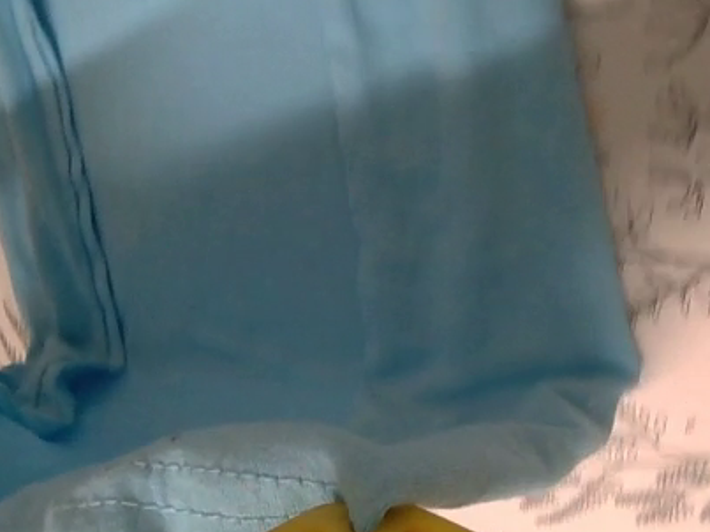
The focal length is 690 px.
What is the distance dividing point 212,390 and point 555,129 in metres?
0.15

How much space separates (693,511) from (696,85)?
102 millimetres

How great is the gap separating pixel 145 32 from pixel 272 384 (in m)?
0.13

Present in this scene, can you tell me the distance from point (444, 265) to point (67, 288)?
178mm

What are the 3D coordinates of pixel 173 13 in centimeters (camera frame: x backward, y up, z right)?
(-23.4, 8.6, -6.2)

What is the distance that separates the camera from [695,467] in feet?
0.54

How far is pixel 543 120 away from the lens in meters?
0.17

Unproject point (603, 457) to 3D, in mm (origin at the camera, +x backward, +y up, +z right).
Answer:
(-178, -50, 65)

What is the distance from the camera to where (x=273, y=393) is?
0.23 metres

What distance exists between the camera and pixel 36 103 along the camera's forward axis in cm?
28.4

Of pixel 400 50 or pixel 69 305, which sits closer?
pixel 400 50

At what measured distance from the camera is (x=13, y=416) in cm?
23.5

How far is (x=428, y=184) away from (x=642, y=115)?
57 mm

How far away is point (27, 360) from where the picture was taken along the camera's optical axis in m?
0.30

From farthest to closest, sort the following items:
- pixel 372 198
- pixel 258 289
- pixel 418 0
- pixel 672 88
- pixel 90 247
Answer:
pixel 90 247 > pixel 258 289 > pixel 372 198 > pixel 418 0 > pixel 672 88

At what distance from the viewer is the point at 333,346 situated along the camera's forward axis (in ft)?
0.72

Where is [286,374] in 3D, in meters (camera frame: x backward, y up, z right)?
(-0.234, -0.037, -0.023)

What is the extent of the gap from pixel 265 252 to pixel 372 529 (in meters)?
0.16

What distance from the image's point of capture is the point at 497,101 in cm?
17.3

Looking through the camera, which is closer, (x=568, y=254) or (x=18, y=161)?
(x=568, y=254)

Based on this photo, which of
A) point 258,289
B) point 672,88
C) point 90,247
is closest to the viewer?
point 672,88

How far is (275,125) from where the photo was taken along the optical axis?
219 millimetres

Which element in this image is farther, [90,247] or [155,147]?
[90,247]
